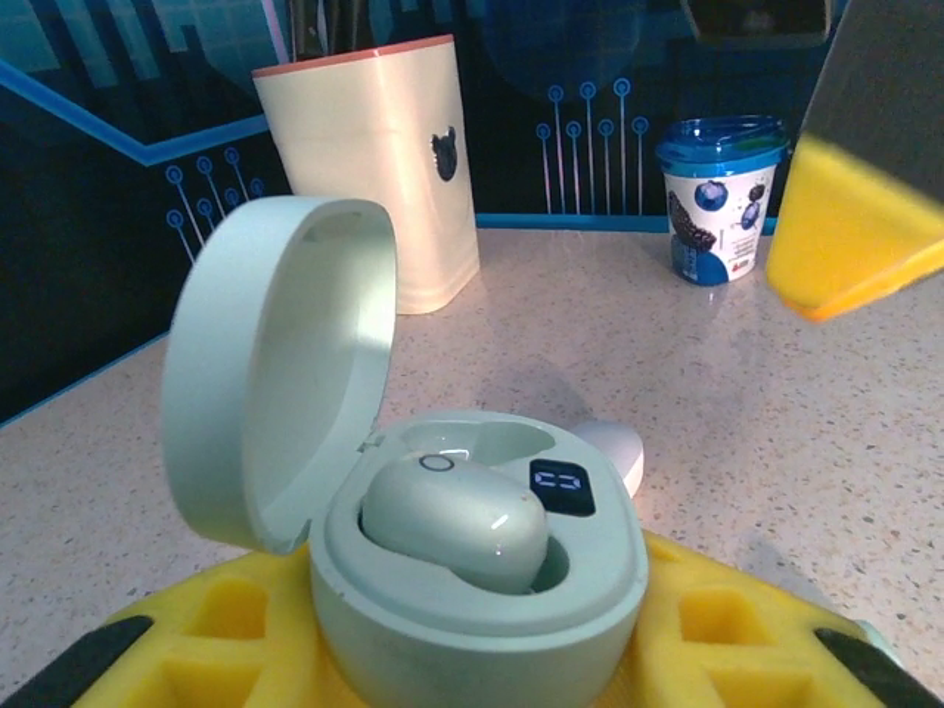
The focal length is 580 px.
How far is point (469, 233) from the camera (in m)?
0.523
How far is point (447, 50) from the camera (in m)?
0.451
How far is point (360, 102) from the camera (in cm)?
40.0
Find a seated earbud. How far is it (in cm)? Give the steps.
Location: (440, 509)
Endpoints: (372, 481), (545, 552)
Apparent size = √((545 - 372)² + (552 - 481)²) = 187 px
True size ≈ 2.1 cm
Depth = focal length · true size / apparent size = 580 · 2.1 / 187 = 6.5 cm
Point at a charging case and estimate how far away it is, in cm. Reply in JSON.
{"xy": [276, 365], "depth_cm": 7.6}
